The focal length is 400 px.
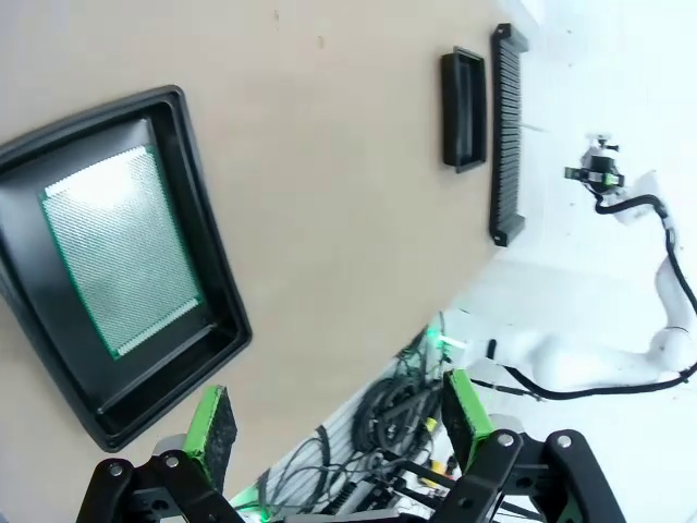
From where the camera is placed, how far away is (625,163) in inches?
60.24

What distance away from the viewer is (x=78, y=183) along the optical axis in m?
0.18

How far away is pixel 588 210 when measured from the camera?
1.69 m

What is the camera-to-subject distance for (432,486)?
103.4 cm

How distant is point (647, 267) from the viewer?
155.1 cm

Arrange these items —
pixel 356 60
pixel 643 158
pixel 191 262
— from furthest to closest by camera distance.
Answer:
pixel 643 158 > pixel 356 60 > pixel 191 262

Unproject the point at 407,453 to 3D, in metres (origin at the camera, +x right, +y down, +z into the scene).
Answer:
(0.168, 0.523, 1.009)

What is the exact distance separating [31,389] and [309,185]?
27.3 cm

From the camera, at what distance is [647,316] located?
5.139ft

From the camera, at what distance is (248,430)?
0.33 meters

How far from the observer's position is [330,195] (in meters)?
0.37

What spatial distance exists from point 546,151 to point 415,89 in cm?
160.9

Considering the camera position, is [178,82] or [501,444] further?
[178,82]

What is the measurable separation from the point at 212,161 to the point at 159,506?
227 mm

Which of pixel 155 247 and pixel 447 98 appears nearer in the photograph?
pixel 155 247

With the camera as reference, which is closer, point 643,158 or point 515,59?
point 515,59

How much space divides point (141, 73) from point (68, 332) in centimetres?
16.3

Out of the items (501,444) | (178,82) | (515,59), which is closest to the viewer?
(501,444)

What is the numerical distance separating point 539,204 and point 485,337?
1.17 meters

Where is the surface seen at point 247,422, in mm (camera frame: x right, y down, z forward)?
(-91, 141, 330)

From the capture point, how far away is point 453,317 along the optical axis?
3.428 feet

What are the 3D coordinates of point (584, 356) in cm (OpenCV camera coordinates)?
(56.6, 21.6, 80.9)

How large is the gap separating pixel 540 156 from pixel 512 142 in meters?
1.16
